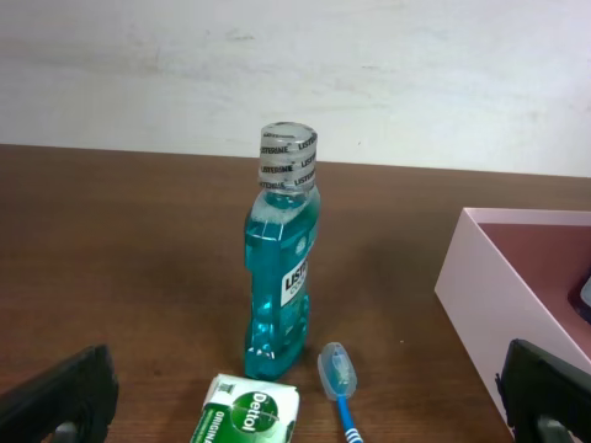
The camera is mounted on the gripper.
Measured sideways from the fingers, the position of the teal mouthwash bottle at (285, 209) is fifteen millimetres left.
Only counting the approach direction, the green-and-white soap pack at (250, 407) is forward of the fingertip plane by eighty-nine millimetres.
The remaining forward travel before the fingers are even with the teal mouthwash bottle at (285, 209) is one hundred thirty-four millimetres.
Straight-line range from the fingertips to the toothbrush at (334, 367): one hundred ninety-three millimetres.
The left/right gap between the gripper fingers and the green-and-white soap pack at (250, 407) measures thirty-six millimetres left.
